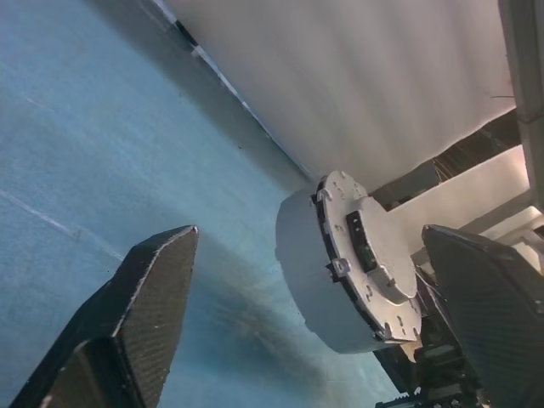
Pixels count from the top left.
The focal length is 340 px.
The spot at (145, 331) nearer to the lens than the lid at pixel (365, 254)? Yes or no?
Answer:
yes
